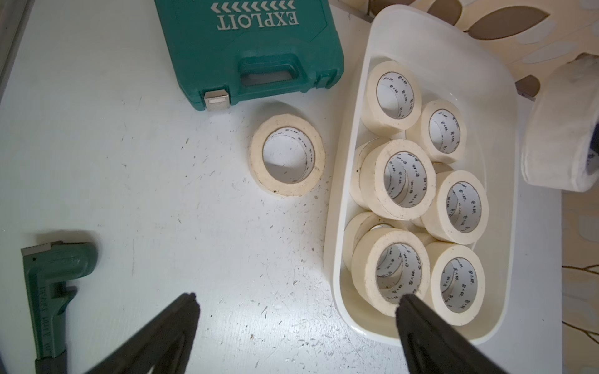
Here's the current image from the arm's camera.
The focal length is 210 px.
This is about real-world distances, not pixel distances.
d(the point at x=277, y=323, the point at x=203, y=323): 4.1 inches
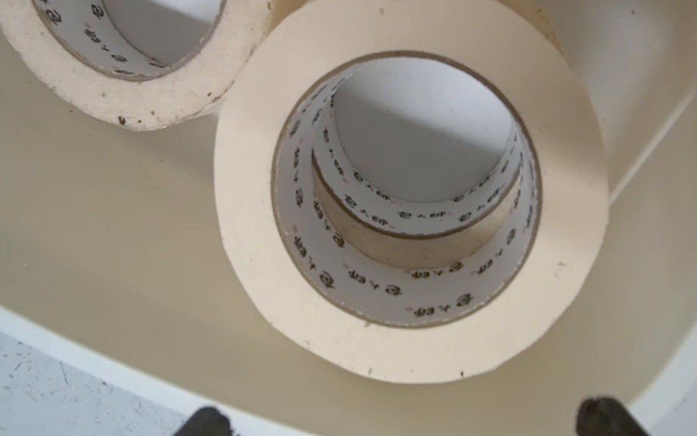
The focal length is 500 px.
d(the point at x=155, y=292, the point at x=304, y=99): 3.5 inches
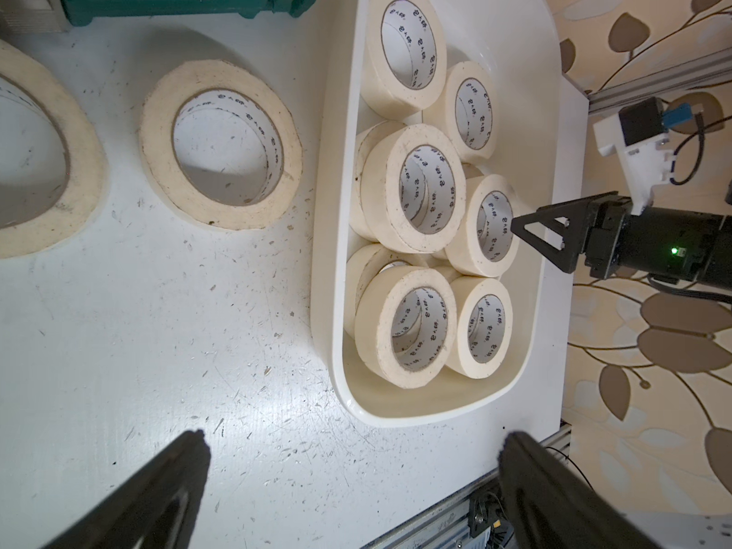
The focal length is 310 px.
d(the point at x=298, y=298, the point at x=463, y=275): 8.4 inches
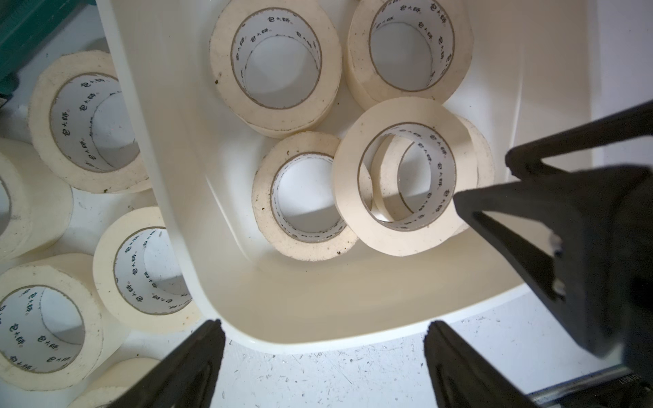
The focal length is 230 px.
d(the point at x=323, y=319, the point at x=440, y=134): 6.6 inches
